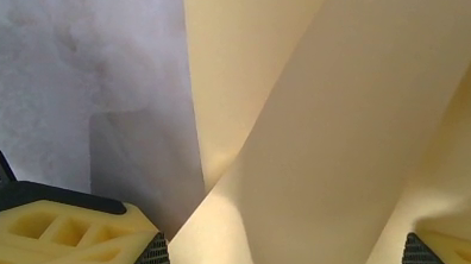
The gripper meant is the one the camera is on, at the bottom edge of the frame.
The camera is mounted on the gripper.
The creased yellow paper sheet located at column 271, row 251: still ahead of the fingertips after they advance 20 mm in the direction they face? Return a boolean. False
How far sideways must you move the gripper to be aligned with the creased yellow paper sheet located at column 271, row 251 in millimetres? Left: 4 mm.
